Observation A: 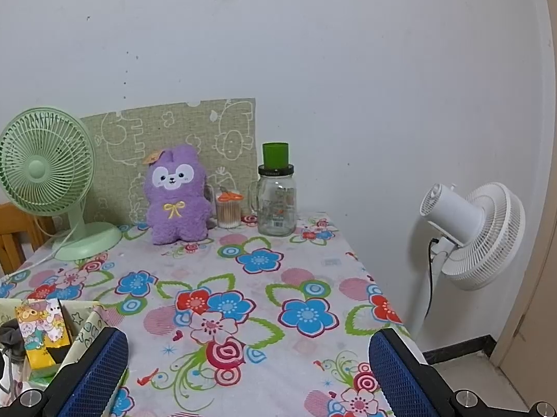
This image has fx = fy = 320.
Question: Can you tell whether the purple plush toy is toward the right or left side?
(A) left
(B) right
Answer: A

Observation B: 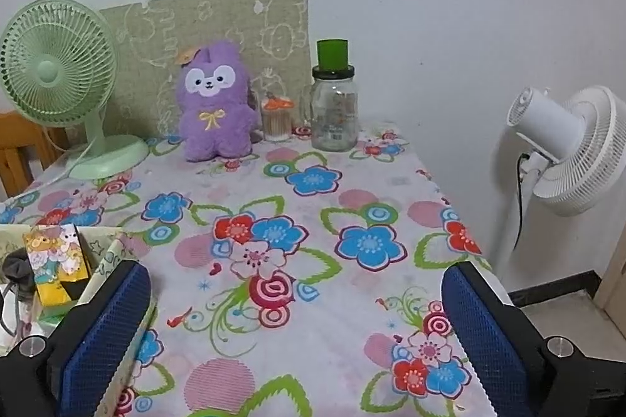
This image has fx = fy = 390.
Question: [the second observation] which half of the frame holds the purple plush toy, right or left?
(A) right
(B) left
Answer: B

